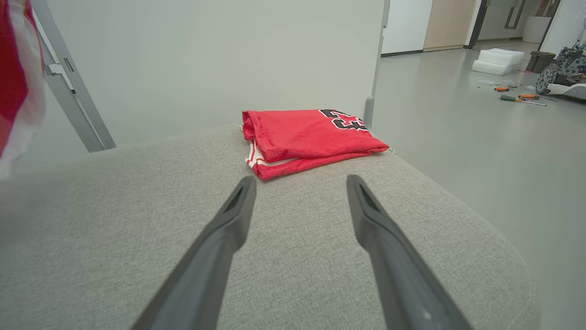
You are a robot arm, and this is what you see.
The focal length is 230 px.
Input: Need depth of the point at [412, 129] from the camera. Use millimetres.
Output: Estimated at 1455 millimetres.
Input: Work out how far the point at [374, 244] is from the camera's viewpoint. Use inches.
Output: It's 3.1 inches away.
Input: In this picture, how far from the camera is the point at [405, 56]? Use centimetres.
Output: Looks like 309.5 centimetres.
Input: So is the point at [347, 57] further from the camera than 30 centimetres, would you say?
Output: yes
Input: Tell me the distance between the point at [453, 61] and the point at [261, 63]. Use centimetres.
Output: roughly 298.6 centimetres
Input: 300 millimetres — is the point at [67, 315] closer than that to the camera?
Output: yes
